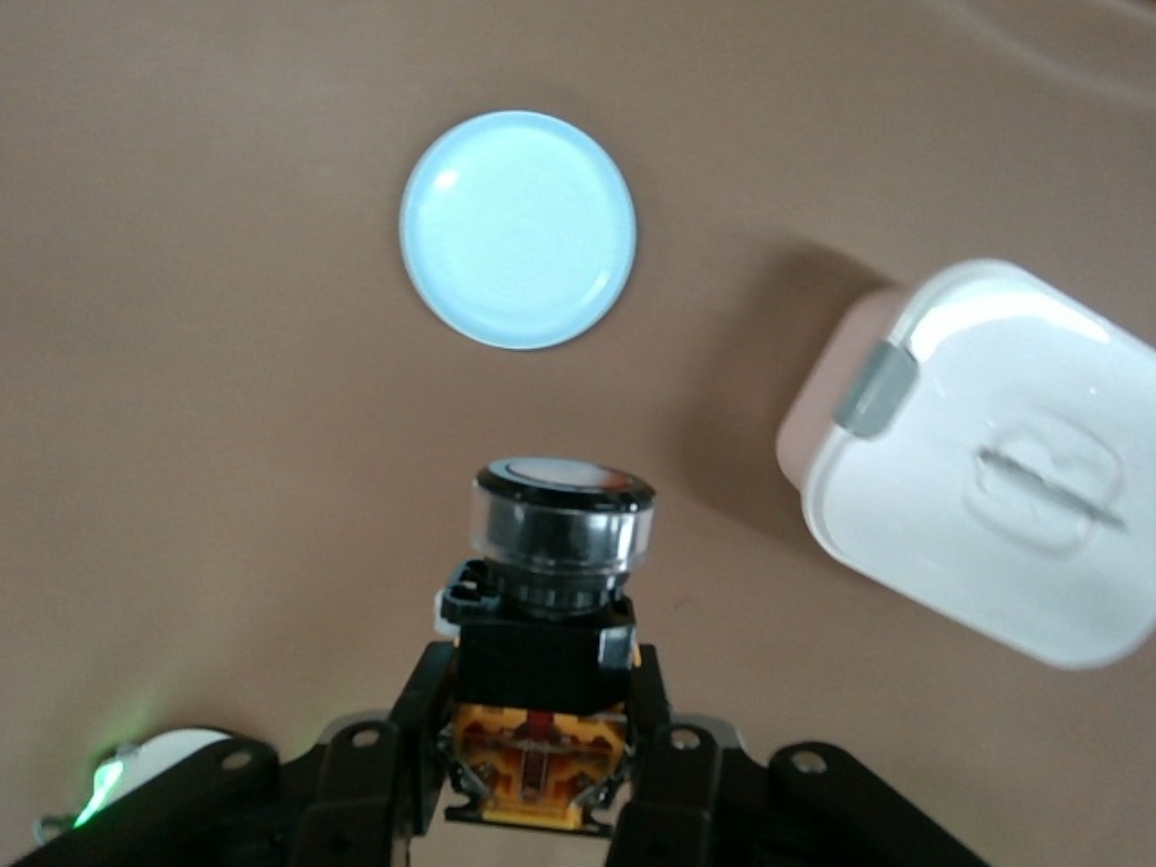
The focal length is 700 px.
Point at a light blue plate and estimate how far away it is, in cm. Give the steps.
Location: (515, 203)
Edges: (518, 112), (518, 349)
Apparent size = 349 − 112 = 237 px
Real size ≈ 18.5 cm
Distance from the camera = focal length × real size / apparent size = 700 × 18.5 / 237 = 54.6 cm
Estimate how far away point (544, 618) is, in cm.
13.5
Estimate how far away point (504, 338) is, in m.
0.588
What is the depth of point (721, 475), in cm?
65.5
